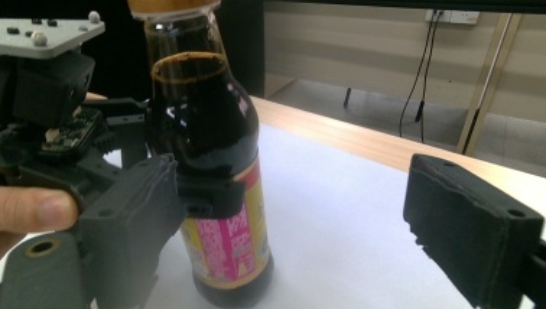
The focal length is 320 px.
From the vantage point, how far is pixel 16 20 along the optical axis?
0.480ft

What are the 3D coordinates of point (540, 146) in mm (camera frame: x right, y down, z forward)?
(1280, -38, 1534)

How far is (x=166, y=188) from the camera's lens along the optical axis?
0.088 m

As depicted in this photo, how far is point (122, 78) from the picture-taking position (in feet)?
3.515

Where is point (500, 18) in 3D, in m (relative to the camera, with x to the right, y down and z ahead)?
(0.814, -0.489, 1.139)

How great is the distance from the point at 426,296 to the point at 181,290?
0.650 feet

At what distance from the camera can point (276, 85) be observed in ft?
7.263

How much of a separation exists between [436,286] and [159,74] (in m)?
0.258

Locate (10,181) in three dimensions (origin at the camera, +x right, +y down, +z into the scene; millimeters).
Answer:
(-123, 13, 142)

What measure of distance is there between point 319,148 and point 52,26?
33.0cm

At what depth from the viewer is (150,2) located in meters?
0.124

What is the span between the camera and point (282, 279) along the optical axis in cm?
26.8

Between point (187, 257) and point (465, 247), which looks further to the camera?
point (187, 257)

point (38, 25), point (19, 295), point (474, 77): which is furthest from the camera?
point (474, 77)

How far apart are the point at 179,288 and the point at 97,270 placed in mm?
223

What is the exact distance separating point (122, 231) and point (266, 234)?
174mm

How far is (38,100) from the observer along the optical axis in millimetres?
140

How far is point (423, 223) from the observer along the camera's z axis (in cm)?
9.5

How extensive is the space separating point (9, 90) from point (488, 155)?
1.772 metres

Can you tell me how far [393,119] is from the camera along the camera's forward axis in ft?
5.927

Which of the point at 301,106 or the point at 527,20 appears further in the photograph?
the point at 301,106

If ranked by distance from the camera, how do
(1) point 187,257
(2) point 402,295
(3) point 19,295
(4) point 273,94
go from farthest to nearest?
(4) point 273,94 → (1) point 187,257 → (2) point 402,295 → (3) point 19,295

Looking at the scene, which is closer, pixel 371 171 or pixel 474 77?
pixel 371 171
